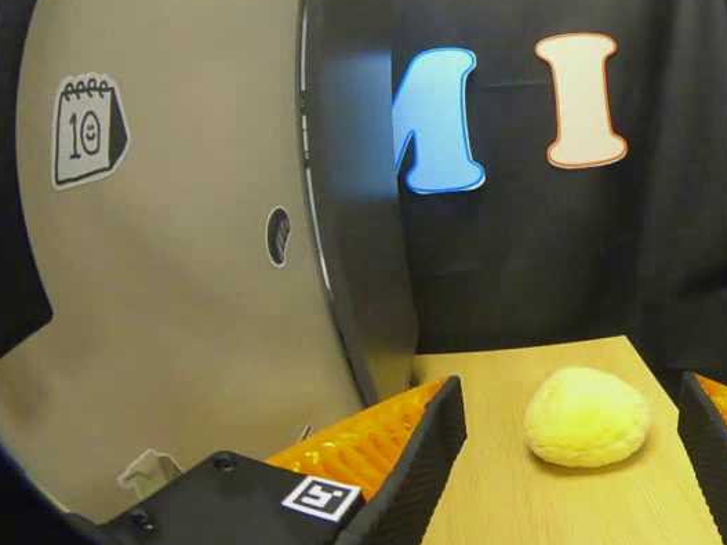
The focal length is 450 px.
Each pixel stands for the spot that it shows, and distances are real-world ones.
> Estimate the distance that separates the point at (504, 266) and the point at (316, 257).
approx 18.9 inches
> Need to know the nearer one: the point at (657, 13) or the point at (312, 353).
That would be the point at (312, 353).
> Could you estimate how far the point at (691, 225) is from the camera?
24.2 inches or so.
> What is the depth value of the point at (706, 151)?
About 22.2 inches from the camera.
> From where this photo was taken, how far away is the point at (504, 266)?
Approximately 29.6 inches.
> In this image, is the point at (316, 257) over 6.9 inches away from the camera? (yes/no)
Yes
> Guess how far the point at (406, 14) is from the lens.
26.2 inches or so.
